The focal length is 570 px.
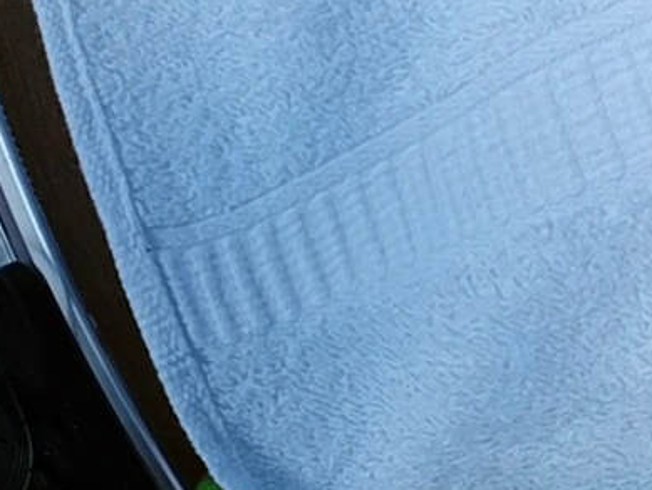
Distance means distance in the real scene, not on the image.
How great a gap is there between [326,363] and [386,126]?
0.154 feet

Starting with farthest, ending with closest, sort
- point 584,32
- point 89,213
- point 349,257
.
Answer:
point 89,213, point 349,257, point 584,32

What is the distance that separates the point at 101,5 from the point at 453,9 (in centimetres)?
7.4

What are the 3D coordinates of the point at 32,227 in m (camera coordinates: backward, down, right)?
(-0.141, -0.005, -0.080)

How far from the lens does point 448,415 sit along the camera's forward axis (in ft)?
0.338

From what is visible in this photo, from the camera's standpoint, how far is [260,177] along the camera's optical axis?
0.350 feet

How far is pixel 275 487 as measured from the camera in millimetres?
121

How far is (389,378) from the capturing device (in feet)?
0.348

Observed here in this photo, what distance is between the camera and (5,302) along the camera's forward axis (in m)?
0.151

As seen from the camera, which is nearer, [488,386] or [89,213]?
[488,386]

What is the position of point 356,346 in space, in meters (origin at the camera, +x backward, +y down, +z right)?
(-0.107, 0.019, 0.006)

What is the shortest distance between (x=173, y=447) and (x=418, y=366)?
0.276 ft

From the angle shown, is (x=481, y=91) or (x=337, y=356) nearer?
(x=481, y=91)

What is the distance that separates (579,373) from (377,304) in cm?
3.9

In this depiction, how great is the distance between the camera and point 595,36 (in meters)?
0.080

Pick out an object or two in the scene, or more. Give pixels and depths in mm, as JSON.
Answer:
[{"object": "blue towel", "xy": [476, 166], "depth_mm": 93}]

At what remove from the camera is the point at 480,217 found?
0.309 feet

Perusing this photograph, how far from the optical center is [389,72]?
3.70 inches
